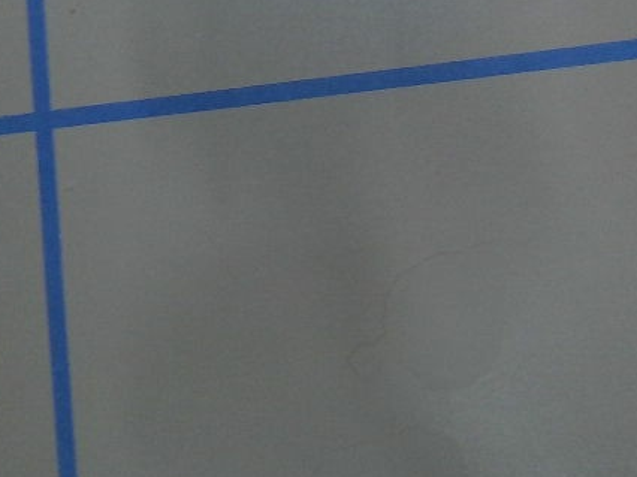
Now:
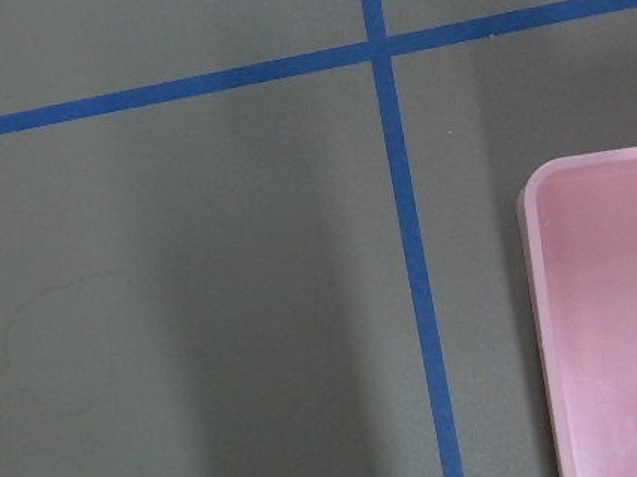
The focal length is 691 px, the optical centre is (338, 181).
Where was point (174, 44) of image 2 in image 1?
[593, 7]
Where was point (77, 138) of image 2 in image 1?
[478, 98]
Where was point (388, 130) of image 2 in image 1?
out of view
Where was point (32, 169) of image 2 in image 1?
[425, 127]
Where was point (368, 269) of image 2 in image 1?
out of view
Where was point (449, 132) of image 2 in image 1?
out of view
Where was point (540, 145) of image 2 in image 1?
out of view
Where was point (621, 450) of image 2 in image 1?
out of view
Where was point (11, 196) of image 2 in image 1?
[399, 154]
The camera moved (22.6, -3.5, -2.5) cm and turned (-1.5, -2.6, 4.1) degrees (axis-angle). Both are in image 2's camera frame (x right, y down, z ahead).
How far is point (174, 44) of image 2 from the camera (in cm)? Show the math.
In image 1: (593, 7)
Lens distortion: small
With the camera's turn undone = (593, 7) rotated by (1.5, 2.6, -4.1) degrees = (617, -35)
Parallax in x = 617 − 174 = 443 px
Pixels from centre = 617 − 338 = 279 px
Depth = (focal length × move right − pixels from centre × move ahead) ÷ parallax = (691 × 22.6 − 279 × (-2.5)) ÷ 443 = (15616.6 − (-697.5)) ÷ 443 = 16314.1 ÷ 443 = 36.8 cm
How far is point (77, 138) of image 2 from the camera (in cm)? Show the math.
In image 1: (478, 98)
Lens distortion: small
With the camera's turn undone = (478, 98) rotated by (1.5, 2.6, -4.1) degrees = (504, 68)
Parallax in x = 504 − 77 = 427 px
Pixels from centre = 504 − 338 = 166 px
Depth = (focal length × move right − pixels from centre × move ahead) ÷ parallax = (691 × 22.6 − 166 × (-2.5)) ÷ 427 = (15616.6 − (-415)) ÷ 427 = 16031.6 ÷ 427 = 37.5 cm
